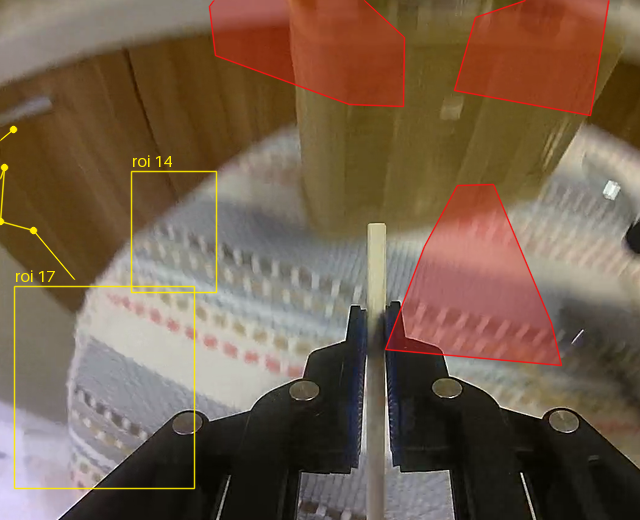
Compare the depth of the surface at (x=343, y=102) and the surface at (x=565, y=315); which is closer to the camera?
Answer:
surface at (x=343, y=102)
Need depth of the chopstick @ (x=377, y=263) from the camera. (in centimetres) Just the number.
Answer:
13.5
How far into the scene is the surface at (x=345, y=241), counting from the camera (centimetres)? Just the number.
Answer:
23.2
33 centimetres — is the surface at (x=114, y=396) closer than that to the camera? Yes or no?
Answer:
Yes
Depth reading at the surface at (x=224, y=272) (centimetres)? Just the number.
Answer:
23.0
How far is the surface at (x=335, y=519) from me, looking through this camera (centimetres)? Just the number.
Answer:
15.7
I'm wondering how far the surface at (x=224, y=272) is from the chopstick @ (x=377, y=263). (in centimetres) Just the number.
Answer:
12.5
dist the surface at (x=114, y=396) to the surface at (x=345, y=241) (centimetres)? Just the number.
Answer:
17.5
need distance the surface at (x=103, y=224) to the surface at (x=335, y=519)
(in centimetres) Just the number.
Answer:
51.9
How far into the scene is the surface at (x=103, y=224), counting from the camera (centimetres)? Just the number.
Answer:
50.8
